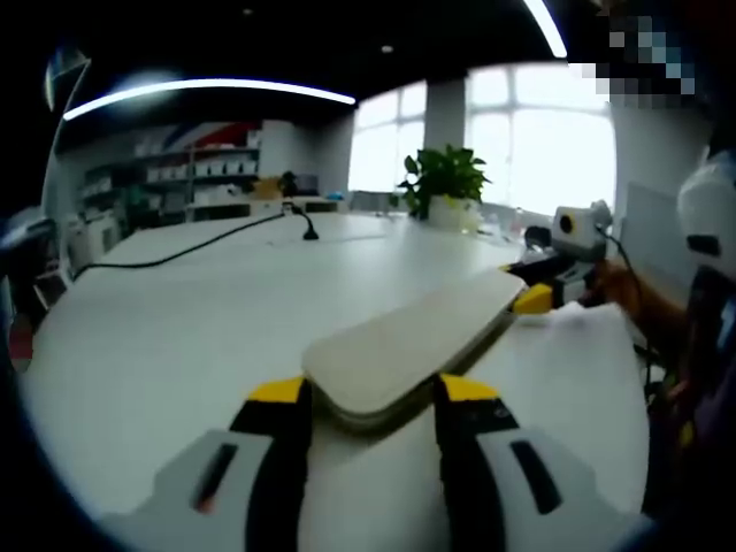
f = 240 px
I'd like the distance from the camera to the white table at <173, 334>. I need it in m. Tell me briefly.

Estimated at 0.139 meters.

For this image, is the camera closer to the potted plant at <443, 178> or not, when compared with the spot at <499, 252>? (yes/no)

no

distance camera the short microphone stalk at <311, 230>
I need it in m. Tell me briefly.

Approximately 0.490 meters.

